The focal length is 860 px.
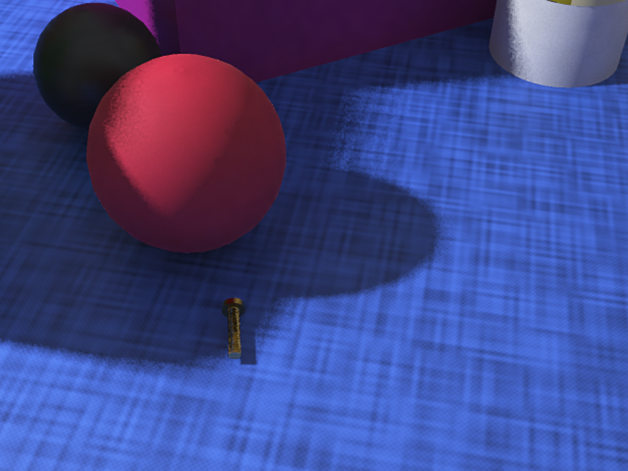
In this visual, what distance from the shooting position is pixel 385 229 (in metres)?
0.315

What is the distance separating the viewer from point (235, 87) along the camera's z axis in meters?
0.271

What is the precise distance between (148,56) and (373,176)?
0.324ft

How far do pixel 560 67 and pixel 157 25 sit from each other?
0.177 metres

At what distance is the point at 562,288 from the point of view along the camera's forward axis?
11.60 inches

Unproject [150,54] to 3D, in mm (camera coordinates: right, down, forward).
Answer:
(-63, -70, 333)

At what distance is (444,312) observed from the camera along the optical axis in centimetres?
28.6

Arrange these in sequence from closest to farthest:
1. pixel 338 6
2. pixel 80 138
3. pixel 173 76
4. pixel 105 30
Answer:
pixel 173 76, pixel 105 30, pixel 80 138, pixel 338 6

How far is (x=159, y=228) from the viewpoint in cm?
27.1

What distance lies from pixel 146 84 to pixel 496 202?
0.140 m

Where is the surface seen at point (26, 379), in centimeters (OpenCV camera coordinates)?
(-8.9, 4.4, 26.4)

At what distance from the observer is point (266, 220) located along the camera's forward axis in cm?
31.8

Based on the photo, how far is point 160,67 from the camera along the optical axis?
27.1 cm

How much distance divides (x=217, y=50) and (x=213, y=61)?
8.7 centimetres

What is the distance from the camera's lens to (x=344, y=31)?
0.389m

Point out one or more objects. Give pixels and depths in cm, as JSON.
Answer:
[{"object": "ball", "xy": [185, 153], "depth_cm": 25.9}]

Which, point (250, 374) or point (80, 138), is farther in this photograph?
point (80, 138)

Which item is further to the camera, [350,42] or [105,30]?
[350,42]
